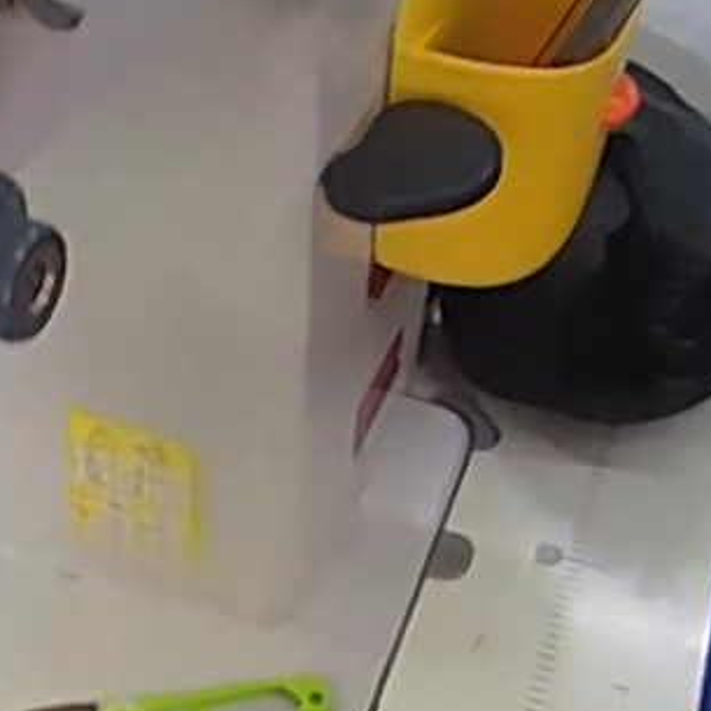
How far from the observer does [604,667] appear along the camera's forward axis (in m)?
0.53

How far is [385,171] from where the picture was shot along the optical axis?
399mm

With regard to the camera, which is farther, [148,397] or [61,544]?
[61,544]

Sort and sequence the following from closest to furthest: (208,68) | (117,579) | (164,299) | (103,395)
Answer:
(208,68), (164,299), (103,395), (117,579)

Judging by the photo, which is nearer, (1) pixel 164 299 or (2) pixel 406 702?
(1) pixel 164 299

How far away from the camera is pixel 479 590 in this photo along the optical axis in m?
0.55

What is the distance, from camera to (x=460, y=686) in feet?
1.70

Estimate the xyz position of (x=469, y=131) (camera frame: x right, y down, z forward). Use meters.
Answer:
(0.035, -0.068, 0.419)

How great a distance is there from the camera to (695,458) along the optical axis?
1.970ft

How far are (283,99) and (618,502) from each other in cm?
27.4

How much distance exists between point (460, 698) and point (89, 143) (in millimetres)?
250

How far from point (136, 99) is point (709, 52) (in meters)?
0.42

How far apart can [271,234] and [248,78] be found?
5.1 centimetres

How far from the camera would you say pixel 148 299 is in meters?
0.41

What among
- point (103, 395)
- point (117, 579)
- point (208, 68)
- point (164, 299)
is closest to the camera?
point (208, 68)

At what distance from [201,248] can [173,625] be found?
0.18 m

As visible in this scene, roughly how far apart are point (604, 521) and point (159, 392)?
218mm

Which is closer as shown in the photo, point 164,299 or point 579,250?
point 164,299

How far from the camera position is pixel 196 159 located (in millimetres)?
392

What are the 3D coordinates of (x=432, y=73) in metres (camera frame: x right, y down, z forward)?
(0.024, -0.089, 0.434)

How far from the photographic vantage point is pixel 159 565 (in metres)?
0.52

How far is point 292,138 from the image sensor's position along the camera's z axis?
0.40 m

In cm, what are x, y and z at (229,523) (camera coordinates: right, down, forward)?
(-4.5, 6.0, 49.9)
